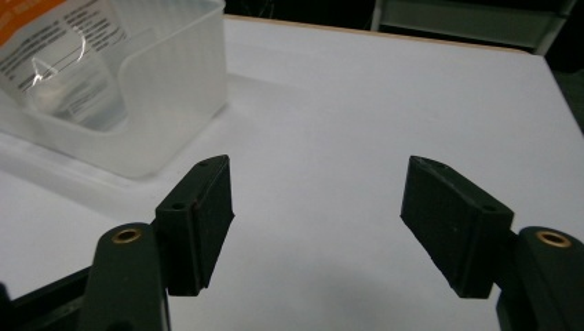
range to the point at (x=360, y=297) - 16.8 centimetres
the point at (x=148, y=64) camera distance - 18.5 centimetres
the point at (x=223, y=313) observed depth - 16.2 centimetres
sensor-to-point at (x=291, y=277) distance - 17.6 centimetres
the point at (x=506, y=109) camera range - 29.2 centimetres
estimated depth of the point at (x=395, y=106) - 29.6 centimetres
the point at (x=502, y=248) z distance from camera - 6.9 centimetres
